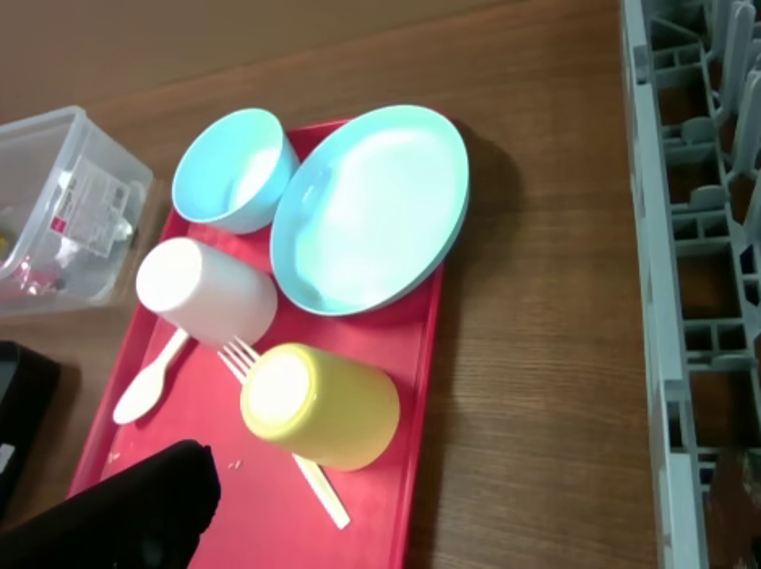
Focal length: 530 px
Dragging a cursor across the photo from the right edge to the left edge, which would it pass first, the spoon near (x=141, y=396) or the yellow cup near (x=318, y=397)? -> The yellow cup
Which half of the photo, right or left, would you crop off to keep the spoon near (x=141, y=396)? -> Right
